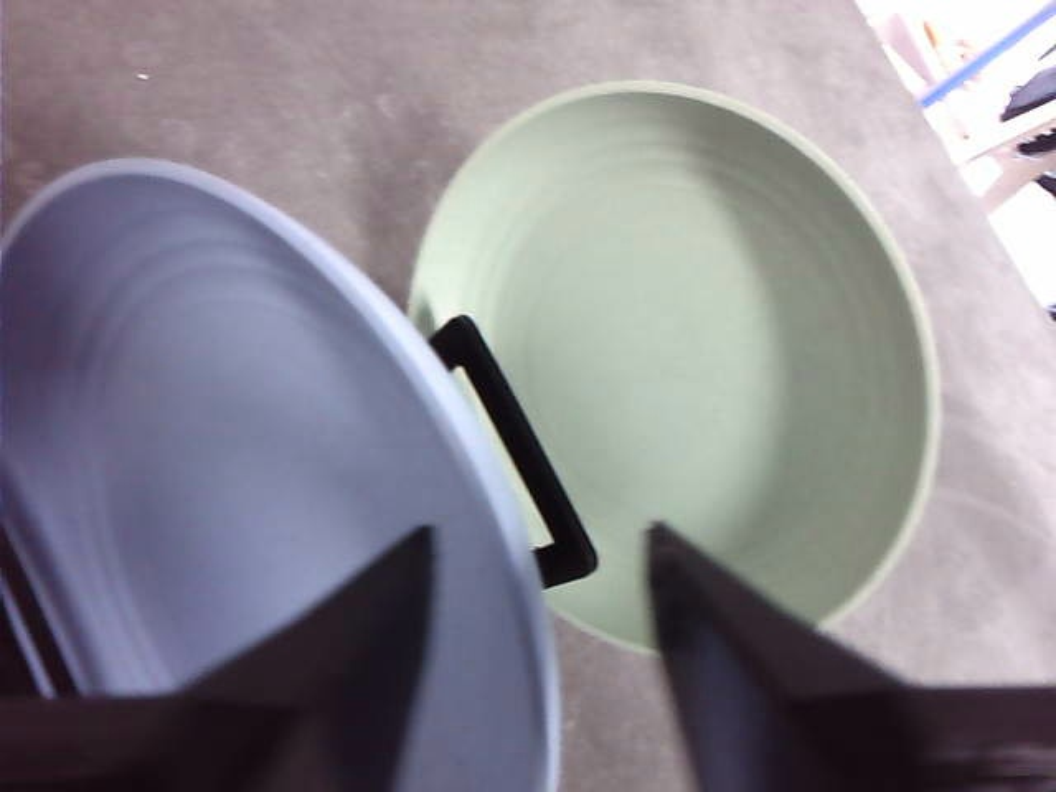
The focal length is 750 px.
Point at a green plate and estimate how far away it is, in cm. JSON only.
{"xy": [690, 297], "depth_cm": 26.9}
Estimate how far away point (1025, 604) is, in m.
0.511
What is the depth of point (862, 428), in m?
0.236
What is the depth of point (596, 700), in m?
0.335
